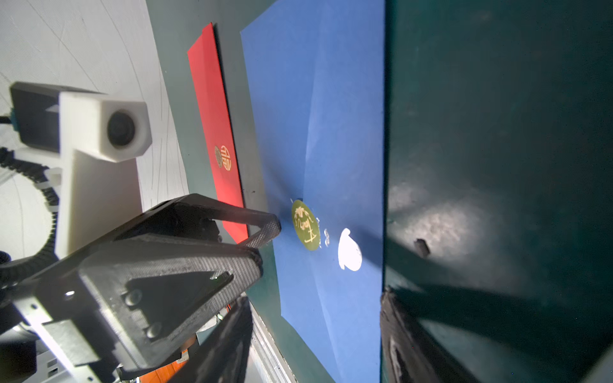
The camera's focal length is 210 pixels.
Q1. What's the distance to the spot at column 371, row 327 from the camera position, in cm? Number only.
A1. 10.8

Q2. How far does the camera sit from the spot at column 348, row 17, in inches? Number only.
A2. 3.1

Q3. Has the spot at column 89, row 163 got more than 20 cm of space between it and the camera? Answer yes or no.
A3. no

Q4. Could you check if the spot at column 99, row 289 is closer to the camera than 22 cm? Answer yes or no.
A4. yes

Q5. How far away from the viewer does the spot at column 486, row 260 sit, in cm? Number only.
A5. 6.2

